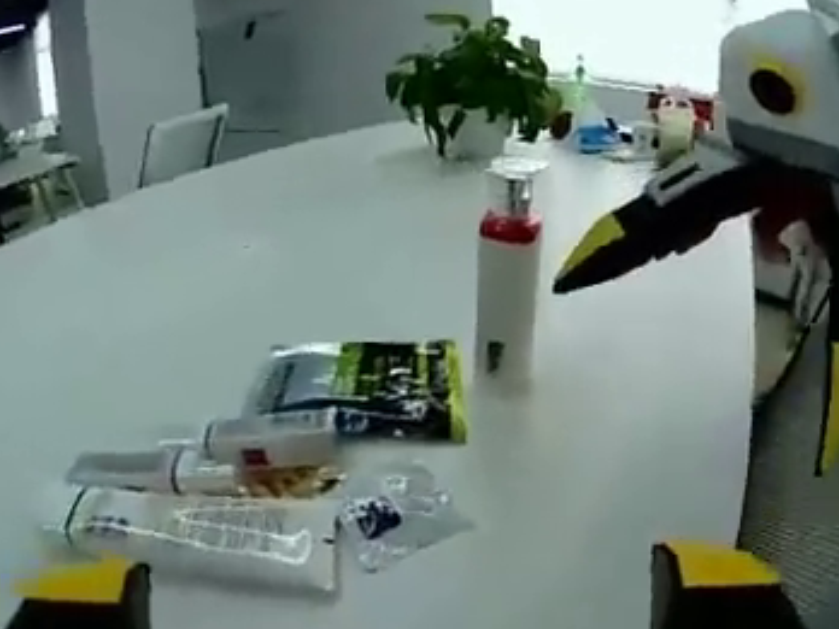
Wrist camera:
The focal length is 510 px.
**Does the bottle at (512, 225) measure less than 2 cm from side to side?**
No

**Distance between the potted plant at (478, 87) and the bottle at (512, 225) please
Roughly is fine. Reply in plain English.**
roughly 75 cm

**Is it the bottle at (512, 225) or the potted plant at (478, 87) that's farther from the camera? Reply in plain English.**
The potted plant, I'd say.

